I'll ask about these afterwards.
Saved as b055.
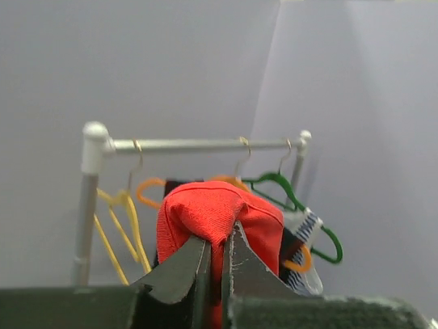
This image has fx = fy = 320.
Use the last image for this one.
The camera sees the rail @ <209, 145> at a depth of 55.7 cm.
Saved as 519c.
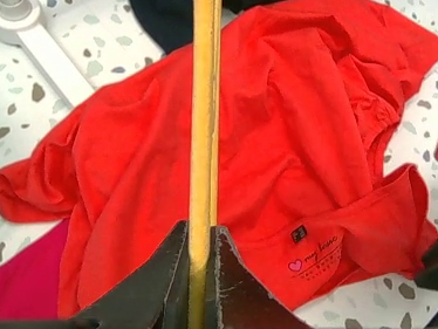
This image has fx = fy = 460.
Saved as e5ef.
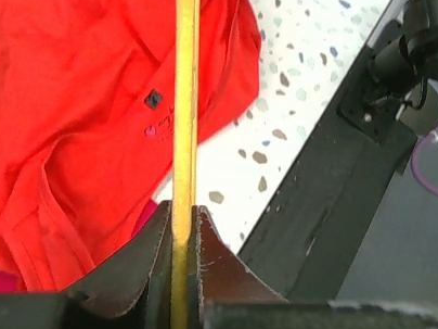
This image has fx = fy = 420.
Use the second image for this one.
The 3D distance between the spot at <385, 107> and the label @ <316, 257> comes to 19.5 cm.
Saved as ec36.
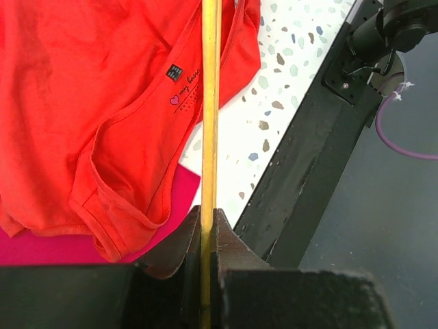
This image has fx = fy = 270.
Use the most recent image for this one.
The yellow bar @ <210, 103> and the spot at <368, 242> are 41.5 cm apart.
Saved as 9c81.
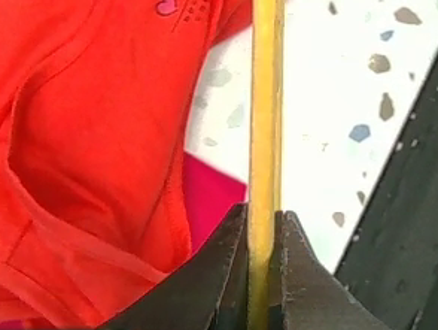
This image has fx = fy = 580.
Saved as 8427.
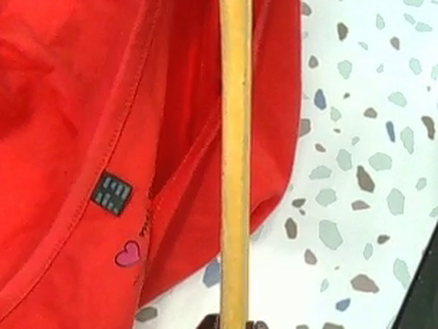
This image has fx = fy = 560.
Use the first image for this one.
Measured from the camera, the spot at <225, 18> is 78.4 cm away.
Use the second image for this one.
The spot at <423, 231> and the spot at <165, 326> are 44.3 cm apart.
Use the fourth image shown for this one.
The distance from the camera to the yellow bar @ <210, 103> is 11.6 cm.
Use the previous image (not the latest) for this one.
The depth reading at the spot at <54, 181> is 31.9 cm.
